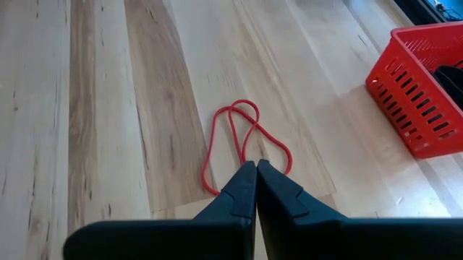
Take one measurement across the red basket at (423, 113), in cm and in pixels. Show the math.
True size: about 11.1 cm
Edges: (414, 27), (414, 155)
Apparent size = 155 - 27 = 128 px
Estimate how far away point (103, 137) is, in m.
0.16
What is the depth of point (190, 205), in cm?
14.9
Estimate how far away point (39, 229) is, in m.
0.13
